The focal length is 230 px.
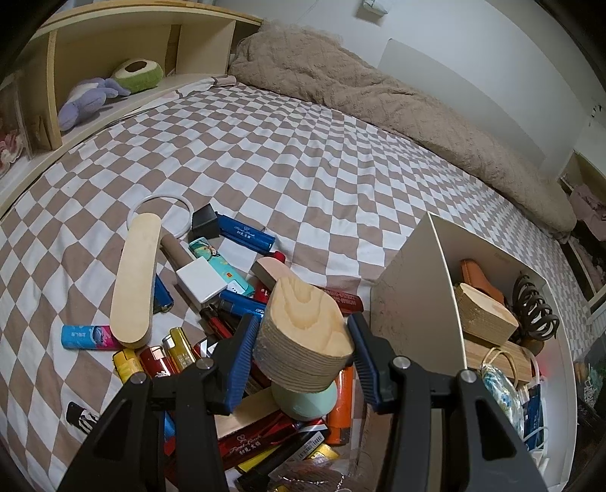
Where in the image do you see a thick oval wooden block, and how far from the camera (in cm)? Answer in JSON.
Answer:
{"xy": [305, 333], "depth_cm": 9.4}

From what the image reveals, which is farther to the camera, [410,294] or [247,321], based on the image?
[410,294]

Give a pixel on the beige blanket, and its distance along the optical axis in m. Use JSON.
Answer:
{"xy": [379, 95], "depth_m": 0.669}

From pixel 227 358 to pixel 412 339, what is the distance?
0.419 ft

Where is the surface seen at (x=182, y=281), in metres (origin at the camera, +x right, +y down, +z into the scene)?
(-0.100, 0.018, 0.179)

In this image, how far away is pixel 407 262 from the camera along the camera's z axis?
189mm

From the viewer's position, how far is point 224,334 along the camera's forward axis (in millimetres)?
165

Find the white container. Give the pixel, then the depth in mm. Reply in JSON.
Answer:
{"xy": [413, 288], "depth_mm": 167}

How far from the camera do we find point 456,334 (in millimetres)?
102

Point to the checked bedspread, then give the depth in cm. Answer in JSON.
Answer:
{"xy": [322, 159], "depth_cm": 41.7}

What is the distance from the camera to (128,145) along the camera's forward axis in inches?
11.19

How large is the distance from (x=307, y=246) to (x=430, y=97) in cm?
96.9

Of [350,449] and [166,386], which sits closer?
[166,386]

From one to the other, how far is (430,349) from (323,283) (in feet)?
0.446

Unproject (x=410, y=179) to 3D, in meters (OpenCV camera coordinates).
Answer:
(0.255, -0.187, 0.476)

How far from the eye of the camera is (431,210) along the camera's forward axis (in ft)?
1.368

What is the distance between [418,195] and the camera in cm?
43.8

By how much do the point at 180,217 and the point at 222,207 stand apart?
2.17 inches

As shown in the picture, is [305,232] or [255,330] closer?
[255,330]

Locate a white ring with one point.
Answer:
(161,197)

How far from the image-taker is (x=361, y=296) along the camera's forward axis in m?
0.249

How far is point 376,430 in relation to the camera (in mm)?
136
